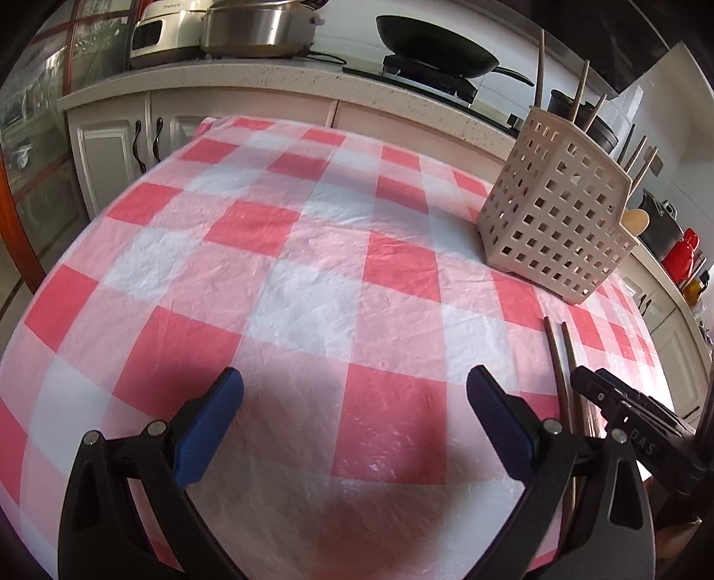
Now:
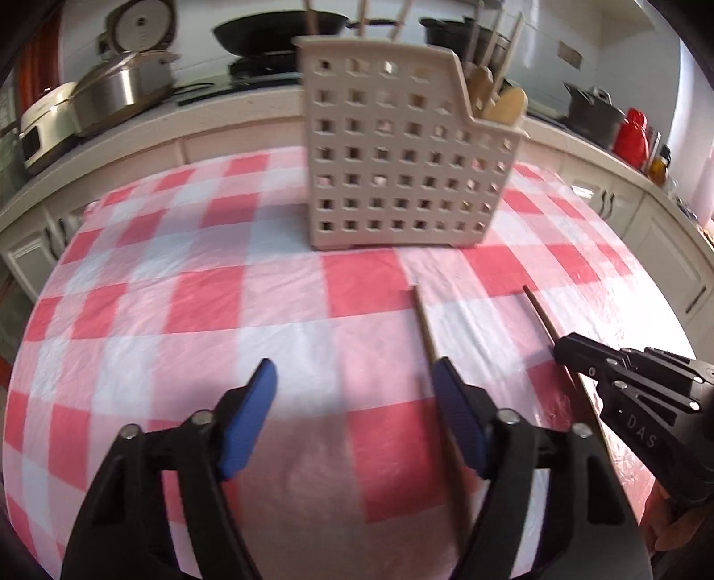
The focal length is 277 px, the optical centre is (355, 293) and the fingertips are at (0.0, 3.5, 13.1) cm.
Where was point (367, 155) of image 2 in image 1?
[560, 217]
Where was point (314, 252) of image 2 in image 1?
[484, 265]
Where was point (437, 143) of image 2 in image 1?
[596, 229]
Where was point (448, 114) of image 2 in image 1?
[610, 214]
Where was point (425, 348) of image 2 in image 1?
[555, 362]
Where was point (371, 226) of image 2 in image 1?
[531, 264]
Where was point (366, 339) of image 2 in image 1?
[526, 344]
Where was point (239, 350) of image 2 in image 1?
[445, 322]
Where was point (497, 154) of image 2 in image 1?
[619, 249]
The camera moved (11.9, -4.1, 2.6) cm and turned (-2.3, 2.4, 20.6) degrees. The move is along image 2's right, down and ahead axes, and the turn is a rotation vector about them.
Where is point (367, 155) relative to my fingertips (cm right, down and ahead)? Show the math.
Same point in image 1: (560, 217)
Lens distortion: too large to triangulate
Estimated depth ≈ 14.9 cm
Right of the camera ≈ 0.7 cm
Down from the camera ≈ -8.1 cm
Offset = (right, down, depth) - fingertips = (0.7, -8.1, 14.9) - (0.0, 3.5, 13.1) = (0.7, -11.6, 1.8) cm
Between the fingers? no
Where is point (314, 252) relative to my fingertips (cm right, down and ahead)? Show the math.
Same point in image 1: (484, 265)
Lens distortion: too large to triangulate
Estimated depth ≈ 20.3 cm
Right of the camera = (x - centre x) · depth / focal length = (314 - 355) · 20.3 / 277 = -3.0 cm
Down from the camera = (y - centre y) · depth / focal length = (252 - 293) · 20.3 / 277 = -3.0 cm
Offset = (right, down, depth) - fingertips = (-3.0, -3.0, 20.3) - (0.0, 3.5, 13.1) = (-3.0, -6.5, 7.2) cm
Between the fingers? no
